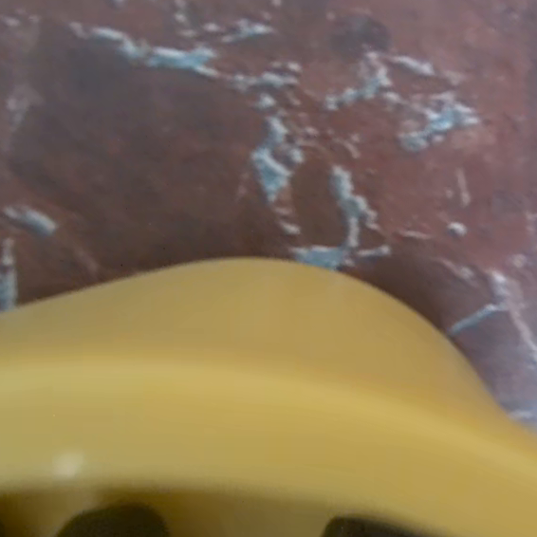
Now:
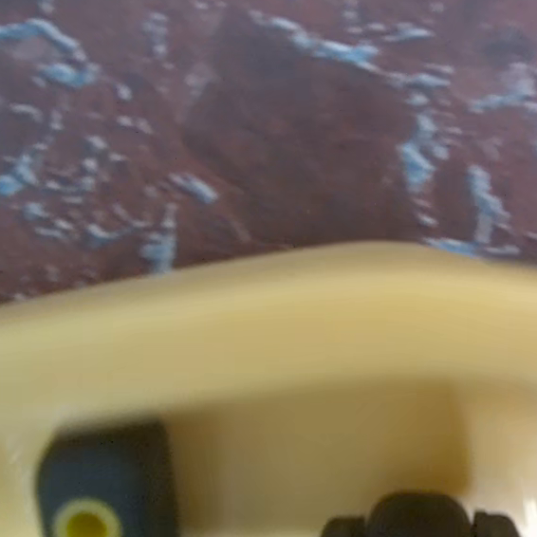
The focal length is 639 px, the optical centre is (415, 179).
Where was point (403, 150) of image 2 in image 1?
[256, 157]
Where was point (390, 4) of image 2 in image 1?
[223, 1]
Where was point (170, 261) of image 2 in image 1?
[13, 299]
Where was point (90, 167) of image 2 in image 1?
out of view
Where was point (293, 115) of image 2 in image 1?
[130, 131]
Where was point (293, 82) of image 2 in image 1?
[126, 95]
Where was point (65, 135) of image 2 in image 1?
out of view
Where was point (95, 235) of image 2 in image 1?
out of view
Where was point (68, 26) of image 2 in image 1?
out of view
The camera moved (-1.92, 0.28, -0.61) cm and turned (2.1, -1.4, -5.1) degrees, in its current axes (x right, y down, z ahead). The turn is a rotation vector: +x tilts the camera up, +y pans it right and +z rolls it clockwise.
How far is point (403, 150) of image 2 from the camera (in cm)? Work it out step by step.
Same point in image 1: (256, 157)
Lens distortion: small
With the camera's turn undone = (256, 157) rotated by (-2.1, 1.4, 5.1) degrees = (274, 167)
Shift in x = 274 - 403 = -129 px
Pixels from centre = 274 - 415 = -141 px
Depth = (focal length × move right - pixels from centre × move ahead) / shift = (639 × (-1.92) - (-141) × (-0.61)) / (-129) = (-1226.88 - 86.01) / (-129) = -1312.89 / (-129) = 10.2 cm
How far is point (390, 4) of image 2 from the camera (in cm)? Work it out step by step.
Same point in image 1: (223, 1)
Lens distortion: small, but non-square pixels can throw off triangulation
Estimated depth ≈ 9.9 cm
